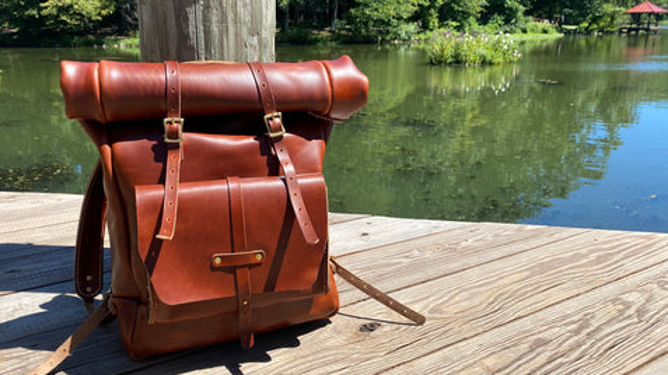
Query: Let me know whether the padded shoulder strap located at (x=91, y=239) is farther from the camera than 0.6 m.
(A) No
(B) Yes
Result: B
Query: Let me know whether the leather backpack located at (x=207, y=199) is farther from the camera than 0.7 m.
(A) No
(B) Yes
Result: B
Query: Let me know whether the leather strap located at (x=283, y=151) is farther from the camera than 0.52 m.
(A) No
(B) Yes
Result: B
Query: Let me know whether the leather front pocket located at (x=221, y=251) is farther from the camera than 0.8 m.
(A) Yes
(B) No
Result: A
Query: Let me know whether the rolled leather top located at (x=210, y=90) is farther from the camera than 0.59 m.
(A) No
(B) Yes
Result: B
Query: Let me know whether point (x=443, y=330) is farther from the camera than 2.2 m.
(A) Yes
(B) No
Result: B
